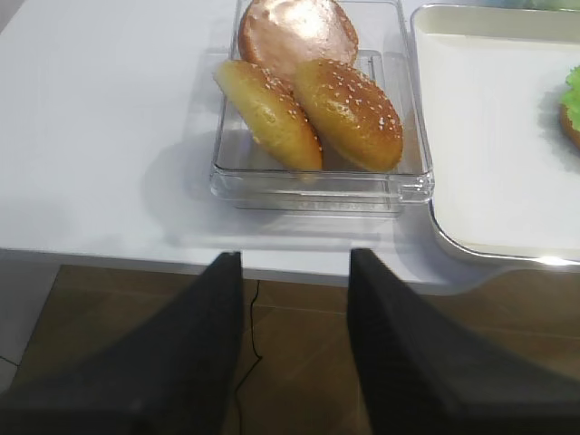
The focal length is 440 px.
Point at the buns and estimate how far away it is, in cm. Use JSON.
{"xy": [349, 112], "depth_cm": 27.9}
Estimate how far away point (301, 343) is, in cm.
107.2
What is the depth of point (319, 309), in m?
1.123
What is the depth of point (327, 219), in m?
0.332
